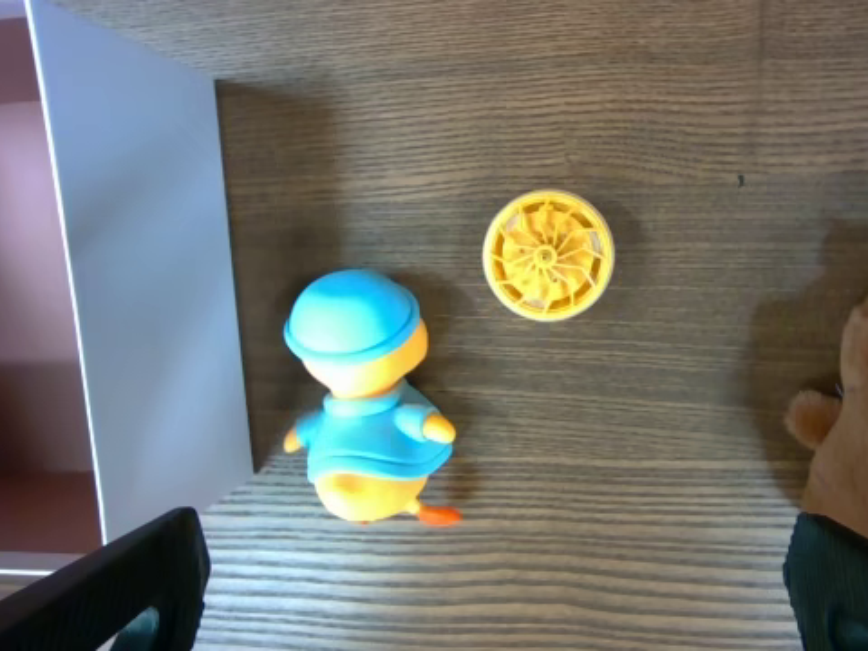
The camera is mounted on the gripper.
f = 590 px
(1) In an image editor, if I drag the gripper horizontally until it overlaps the blue hat, which direction, left or right, do I drag?
A: right
B: left
Solution: B
(2) Suppose someone exchanges the positions of the yellow disc and the blue hat; where would the yellow disc sit relative to the blue hat in the photo, right or left?
A: left
B: right
Solution: A
